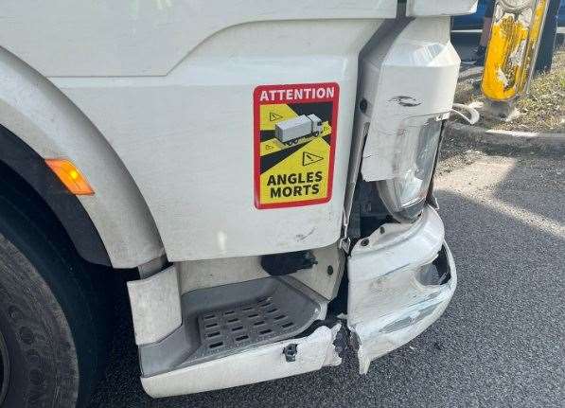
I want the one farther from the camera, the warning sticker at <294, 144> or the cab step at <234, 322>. the cab step
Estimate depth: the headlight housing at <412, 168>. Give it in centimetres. 164.3 centimetres
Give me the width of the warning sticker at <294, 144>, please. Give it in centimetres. 15.3 centimetres
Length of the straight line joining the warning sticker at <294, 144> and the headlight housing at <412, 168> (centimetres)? 29.5 centimetres
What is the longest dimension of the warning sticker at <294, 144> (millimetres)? 234 millimetres
